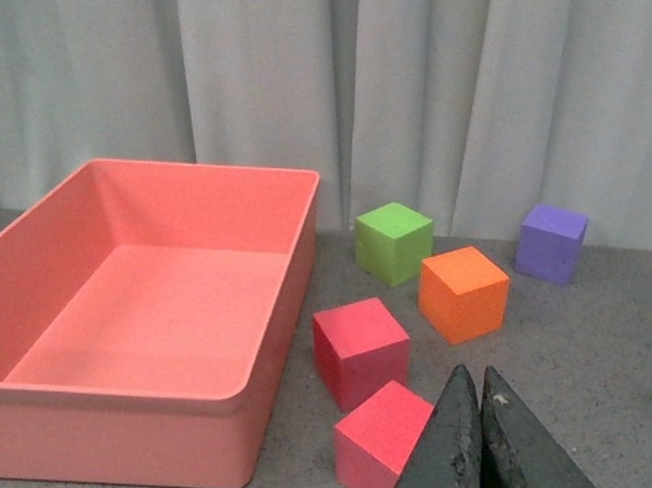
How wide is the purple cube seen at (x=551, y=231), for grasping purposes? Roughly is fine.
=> 65 millimetres.
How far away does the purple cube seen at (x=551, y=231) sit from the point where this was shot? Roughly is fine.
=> 622 millimetres.
